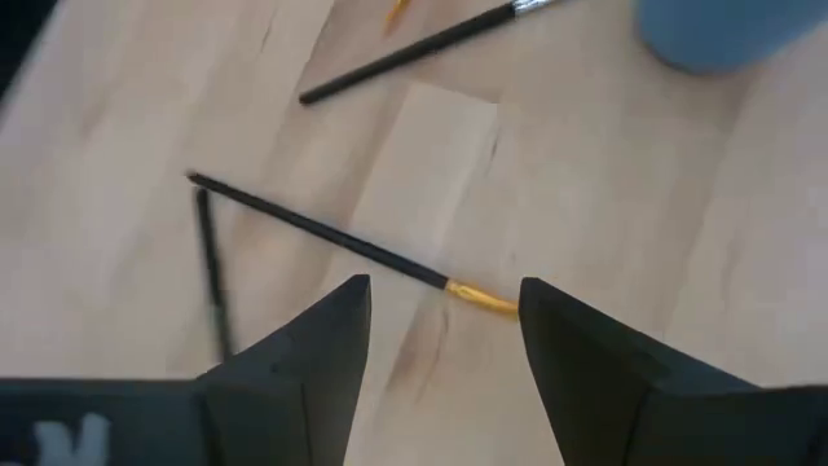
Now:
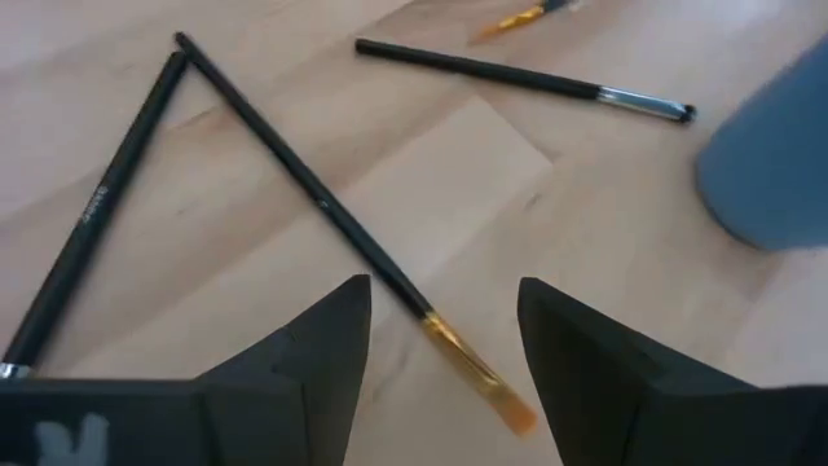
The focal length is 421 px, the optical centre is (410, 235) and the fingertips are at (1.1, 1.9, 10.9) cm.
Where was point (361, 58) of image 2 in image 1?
[310, 107]
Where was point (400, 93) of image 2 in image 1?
[352, 118]
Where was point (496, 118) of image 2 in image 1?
[434, 91]
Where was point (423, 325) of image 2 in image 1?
[449, 291]
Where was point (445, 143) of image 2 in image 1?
[405, 139]
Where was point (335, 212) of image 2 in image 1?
[352, 244]
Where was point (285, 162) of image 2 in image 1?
[301, 226]
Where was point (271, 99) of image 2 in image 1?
[269, 181]
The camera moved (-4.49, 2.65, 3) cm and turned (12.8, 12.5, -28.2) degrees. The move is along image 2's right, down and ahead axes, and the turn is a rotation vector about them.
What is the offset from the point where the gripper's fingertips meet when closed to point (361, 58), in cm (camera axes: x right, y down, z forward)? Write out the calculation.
Same point in image 1: (310, 107)
Lens distortion: small
Corrected for the turn = (310, 107) rotated by (-12.8, -12.5, 28.2) degrees = (271, 143)
Parallax in x = 271 − 361 = -90 px
Pixels from centre = 271 − 410 = -139 px
Depth = (focal length × move right − pixels from centre × move ahead) ÷ parallax = (421 × (-4.49) − (-139) × 3) ÷ (-90) = (-1890.29 − (-417)) ÷ (-90) = -1473.29 ÷ (-90) = 16.4 cm
Right of the camera = (x − centre x) × depth ÷ focal length = (361 − 410) × 16.4 ÷ 421 = -1.9 cm
Down from the camera = (y − centre y) × depth ÷ focal length = (58 − 235) × 16.4 ÷ 421 = -6.9 cm
Offset = (right, down, depth) − fingertips = (-1.9, -6.9, 16.4) − (1.1, 1.9, 10.9) = (-3.0, -8.8, 5.5) cm
Would the fingertips close on that exact spot? no
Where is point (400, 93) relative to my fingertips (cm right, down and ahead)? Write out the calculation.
Same point in image 1: (352, 118)
Lens distortion: small
Corrected for the turn = (352, 118) rotated by (-12.8, -12.5, 28.2) degrees = (303, 173)
Parallax in x = 303 − 400 = -97 px
Pixels from centre = 303 − 410 = -107 px
Depth = (focal length × move right − pixels from centre × move ahead) ÷ parallax = (421 × (-4.49) − (-107) × 3) ÷ (-97) = (-1890.29 − (-321)) ÷ (-97) = -1569.29 ÷ (-97) = 16.2 cm
Right of the camera = (x − centre x) × depth ÷ focal length = (400 − 410) × 16.2 ÷ 421 = -0.4 cm
Down from the camera = (y − centre y) × depth ÷ focal length = (93 − 235) × 16.2 ÷ 421 = -5.5 cm
Offset = (right, down, depth) − fingertips = (-0.4, -5.5, 16.2) − (1.1, 1.9, 10.9) = (-1.5, -7.4, 5.3) cm
Would the fingertips close on that exact spot? no
